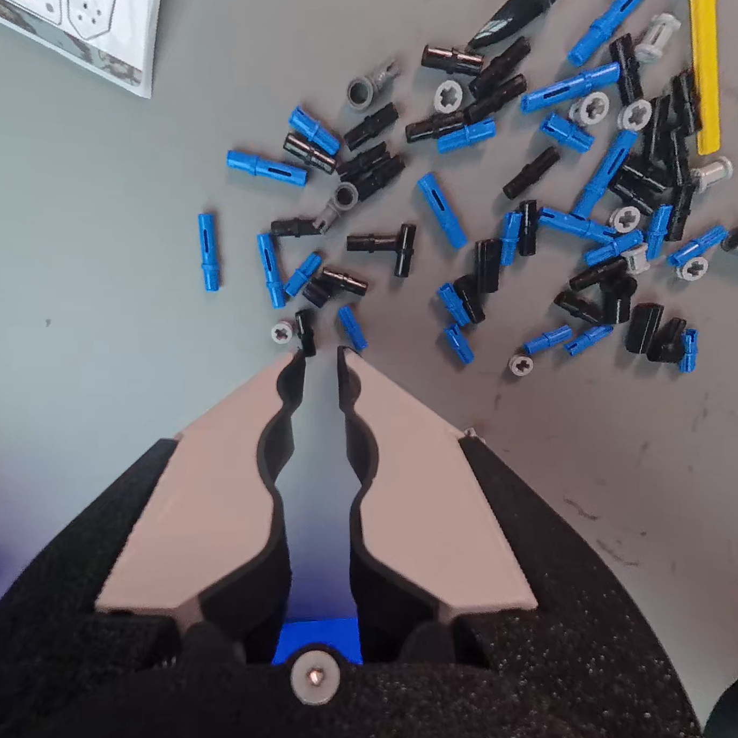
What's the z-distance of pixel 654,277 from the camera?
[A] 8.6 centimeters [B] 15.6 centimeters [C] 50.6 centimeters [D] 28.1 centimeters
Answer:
B
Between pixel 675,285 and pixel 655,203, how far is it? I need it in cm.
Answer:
3.1 centimeters
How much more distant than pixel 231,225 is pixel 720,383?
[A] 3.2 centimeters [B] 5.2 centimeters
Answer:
A
